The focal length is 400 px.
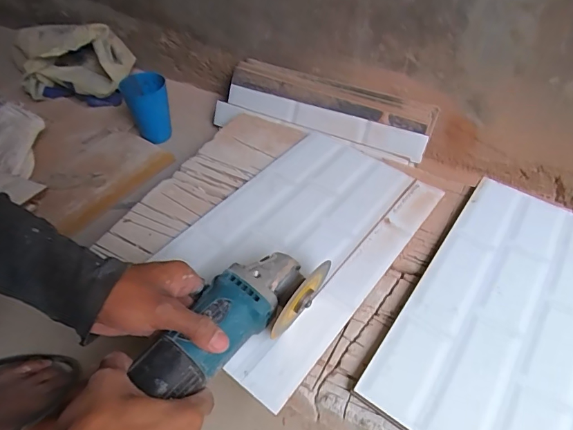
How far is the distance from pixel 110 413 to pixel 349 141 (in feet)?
1.798

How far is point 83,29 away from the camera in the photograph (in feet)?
2.682

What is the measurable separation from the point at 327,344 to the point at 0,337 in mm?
428

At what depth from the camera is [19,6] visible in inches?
38.64

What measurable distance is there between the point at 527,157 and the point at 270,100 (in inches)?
18.28

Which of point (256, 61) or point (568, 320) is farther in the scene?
point (256, 61)

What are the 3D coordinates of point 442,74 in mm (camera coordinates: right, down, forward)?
(252, -228, 633)

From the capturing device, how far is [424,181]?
613mm

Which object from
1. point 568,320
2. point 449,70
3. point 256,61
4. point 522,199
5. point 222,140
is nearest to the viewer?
point 568,320

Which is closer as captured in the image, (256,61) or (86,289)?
(86,289)

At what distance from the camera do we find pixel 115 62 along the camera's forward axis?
83.4cm

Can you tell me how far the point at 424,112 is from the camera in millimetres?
676

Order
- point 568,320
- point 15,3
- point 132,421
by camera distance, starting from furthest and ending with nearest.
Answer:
point 15,3, point 568,320, point 132,421

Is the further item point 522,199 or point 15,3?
point 15,3

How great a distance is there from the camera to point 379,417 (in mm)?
396

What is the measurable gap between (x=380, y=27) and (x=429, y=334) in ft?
1.580

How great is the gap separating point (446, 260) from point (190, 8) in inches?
25.78

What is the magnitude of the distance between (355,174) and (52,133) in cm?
58.4

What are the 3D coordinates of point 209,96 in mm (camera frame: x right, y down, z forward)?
(-172, -267, 907)

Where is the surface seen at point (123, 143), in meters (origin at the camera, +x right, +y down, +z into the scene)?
(-0.308, -0.136, 0.772)

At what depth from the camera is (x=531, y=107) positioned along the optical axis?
23.52 inches

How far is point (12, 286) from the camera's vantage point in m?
0.352

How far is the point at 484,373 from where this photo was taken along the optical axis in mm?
407
